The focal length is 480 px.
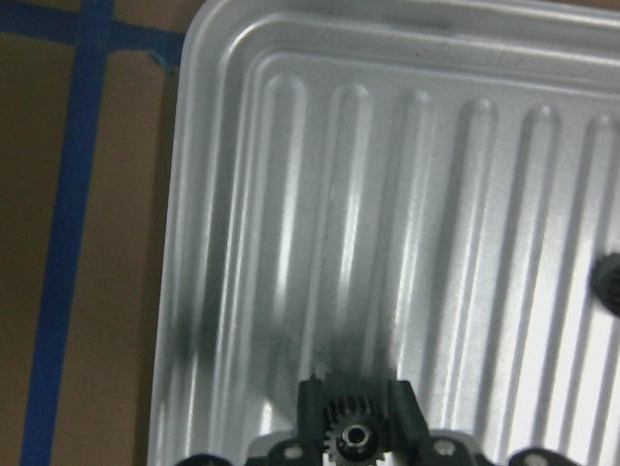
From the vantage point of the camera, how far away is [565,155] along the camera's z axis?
6.01 inches

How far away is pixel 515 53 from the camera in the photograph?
5.93 inches

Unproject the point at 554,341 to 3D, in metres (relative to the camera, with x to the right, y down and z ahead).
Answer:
(0.081, 0.036, 0.157)

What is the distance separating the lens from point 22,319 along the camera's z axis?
0.516 ft

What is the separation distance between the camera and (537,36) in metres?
0.15

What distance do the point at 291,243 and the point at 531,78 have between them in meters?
0.09

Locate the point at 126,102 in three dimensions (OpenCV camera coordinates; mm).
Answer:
(-58, -41, 152)

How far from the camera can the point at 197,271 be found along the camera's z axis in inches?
6.06

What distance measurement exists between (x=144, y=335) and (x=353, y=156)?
3.52 inches

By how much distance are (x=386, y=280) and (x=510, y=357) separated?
4.9 cm

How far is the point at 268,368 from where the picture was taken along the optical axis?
0.516 feet

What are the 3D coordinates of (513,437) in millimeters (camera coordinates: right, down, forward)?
(69, 69, 159)

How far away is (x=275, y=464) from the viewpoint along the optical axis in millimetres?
108

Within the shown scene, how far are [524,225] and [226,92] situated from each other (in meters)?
0.10

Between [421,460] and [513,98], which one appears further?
[513,98]

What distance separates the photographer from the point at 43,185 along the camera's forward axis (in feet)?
0.51

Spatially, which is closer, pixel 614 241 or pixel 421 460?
pixel 421 460

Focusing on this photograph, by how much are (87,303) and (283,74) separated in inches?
3.82

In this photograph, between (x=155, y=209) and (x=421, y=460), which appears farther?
(x=155, y=209)

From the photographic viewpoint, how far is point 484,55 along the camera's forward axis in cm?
15.1

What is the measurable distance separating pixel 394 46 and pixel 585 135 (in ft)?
0.22
